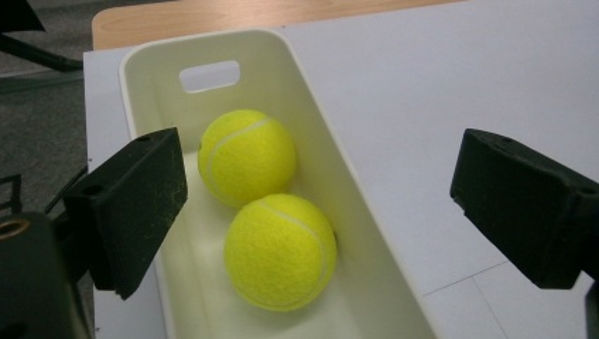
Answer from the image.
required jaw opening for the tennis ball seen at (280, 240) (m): 0.062
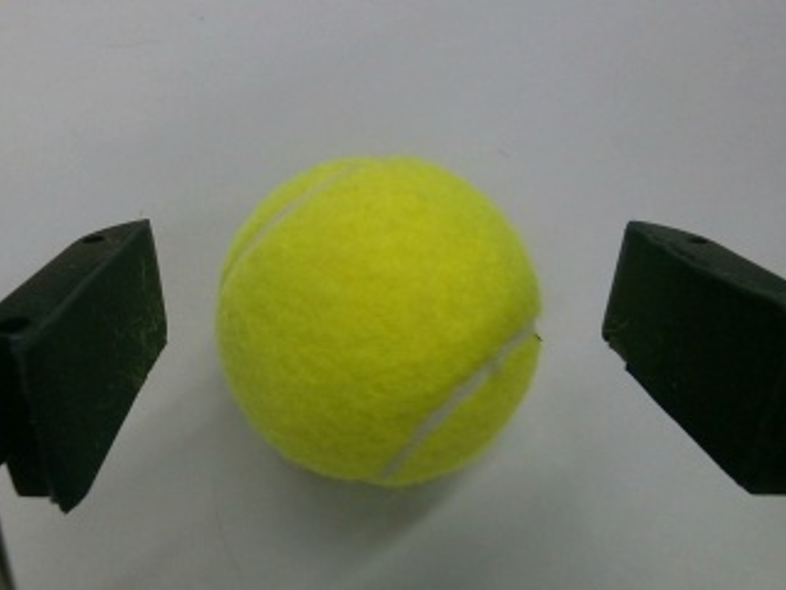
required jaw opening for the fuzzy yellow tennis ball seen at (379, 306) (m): 0.056
